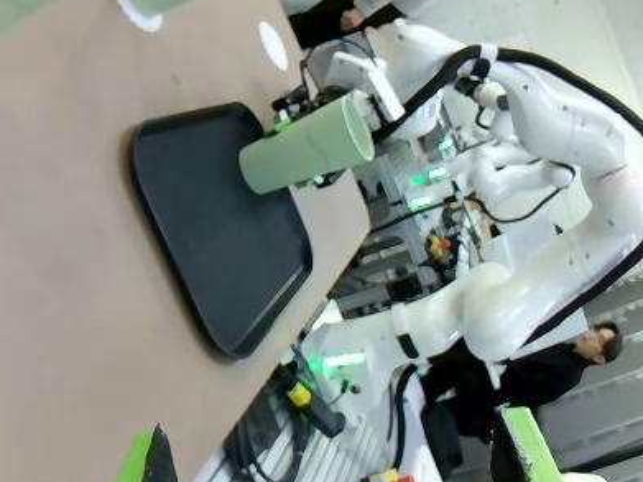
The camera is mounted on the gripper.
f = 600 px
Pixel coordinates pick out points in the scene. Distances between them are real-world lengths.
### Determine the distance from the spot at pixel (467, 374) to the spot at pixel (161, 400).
259.9 cm

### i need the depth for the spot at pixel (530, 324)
97.9 cm

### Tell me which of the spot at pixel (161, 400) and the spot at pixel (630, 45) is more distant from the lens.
the spot at pixel (630, 45)

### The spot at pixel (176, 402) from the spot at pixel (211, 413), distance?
5.1 cm

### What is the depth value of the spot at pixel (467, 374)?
288.5 cm

